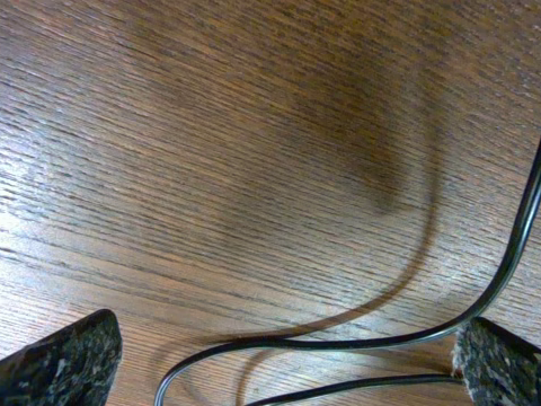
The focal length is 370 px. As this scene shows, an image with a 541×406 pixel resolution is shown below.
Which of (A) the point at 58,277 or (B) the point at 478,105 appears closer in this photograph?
(B) the point at 478,105

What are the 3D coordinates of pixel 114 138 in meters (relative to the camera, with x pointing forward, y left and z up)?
(0.105, 0.043, 0.018)

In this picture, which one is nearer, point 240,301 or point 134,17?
point 134,17

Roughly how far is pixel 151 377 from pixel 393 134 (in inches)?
5.27

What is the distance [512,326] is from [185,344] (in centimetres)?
12.4

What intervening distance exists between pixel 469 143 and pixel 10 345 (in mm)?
178

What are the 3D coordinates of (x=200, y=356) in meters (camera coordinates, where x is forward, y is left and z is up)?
(0.145, 0.027, -0.060)

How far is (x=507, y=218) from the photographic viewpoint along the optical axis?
0.353ft

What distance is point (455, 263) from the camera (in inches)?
4.60

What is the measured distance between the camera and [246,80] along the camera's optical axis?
9.4cm

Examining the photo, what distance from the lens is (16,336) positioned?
146 mm

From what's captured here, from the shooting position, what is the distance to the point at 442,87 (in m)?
0.09

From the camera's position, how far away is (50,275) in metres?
0.13

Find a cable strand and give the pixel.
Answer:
(524, 213)

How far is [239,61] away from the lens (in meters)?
0.09

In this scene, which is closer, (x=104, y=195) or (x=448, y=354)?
(x=104, y=195)

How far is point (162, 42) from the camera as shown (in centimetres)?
9.2

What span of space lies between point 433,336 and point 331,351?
0.04 meters
